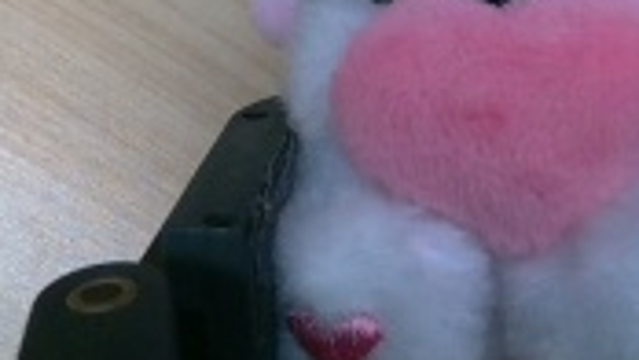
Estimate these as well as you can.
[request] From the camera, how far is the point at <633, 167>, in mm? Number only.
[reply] 71
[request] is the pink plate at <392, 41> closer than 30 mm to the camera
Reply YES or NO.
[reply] no pink plate in this image
